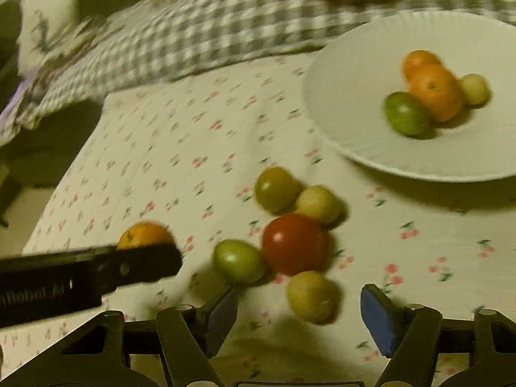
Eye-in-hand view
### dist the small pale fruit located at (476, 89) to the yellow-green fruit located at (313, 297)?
Around 19.2cm.

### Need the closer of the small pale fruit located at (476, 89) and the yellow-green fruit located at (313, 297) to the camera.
The yellow-green fruit is closer to the camera.

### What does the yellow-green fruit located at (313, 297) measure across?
3.1cm, roughly.

